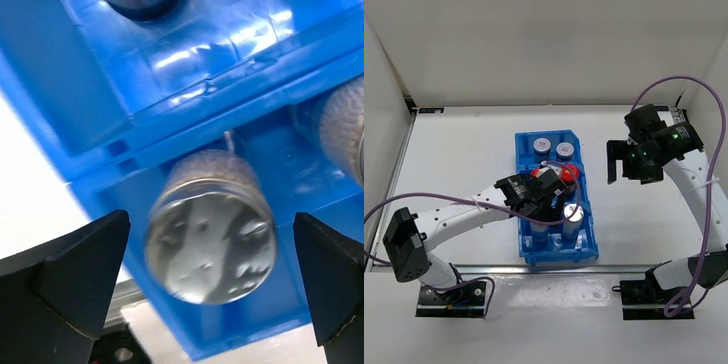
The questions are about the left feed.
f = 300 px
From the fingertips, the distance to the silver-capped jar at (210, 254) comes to 2.8 cm.
